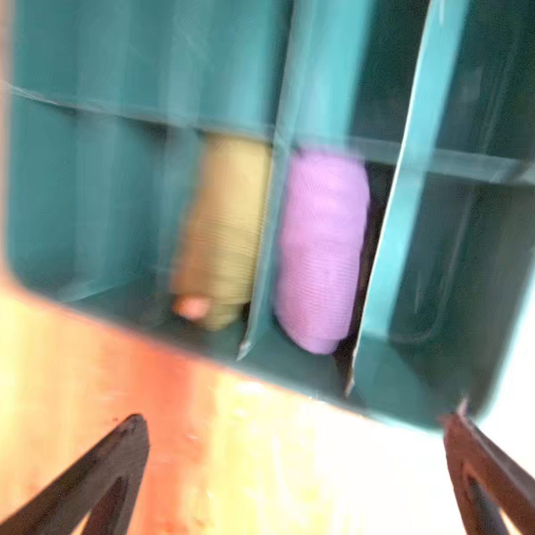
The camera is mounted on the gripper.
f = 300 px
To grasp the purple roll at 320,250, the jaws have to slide right.
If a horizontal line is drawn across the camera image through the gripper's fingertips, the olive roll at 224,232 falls above it.
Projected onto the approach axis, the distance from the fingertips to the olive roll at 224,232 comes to 98 millimetres.
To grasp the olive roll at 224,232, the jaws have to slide left.
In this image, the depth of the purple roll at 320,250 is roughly 160 millimetres.
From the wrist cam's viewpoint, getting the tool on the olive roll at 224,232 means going up.
